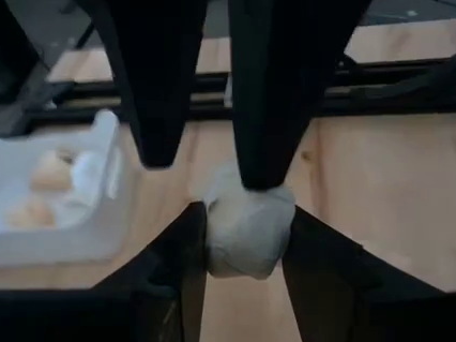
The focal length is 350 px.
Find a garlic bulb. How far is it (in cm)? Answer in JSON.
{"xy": [245, 228], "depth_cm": 8.7}
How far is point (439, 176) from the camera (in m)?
0.333
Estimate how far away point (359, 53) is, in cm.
46.8
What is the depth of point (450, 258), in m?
0.285
